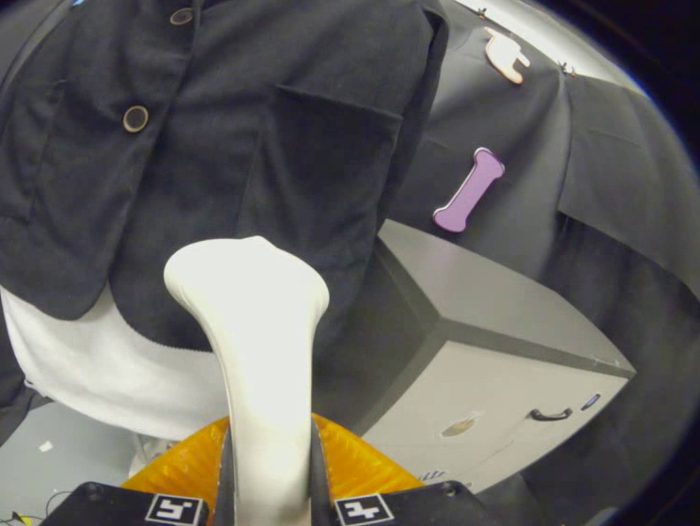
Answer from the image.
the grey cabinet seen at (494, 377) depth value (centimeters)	22
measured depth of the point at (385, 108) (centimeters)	20
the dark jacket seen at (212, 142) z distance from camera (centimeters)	18
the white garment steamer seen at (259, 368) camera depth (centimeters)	11
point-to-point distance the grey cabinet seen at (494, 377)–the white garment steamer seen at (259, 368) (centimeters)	20
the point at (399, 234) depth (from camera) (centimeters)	36
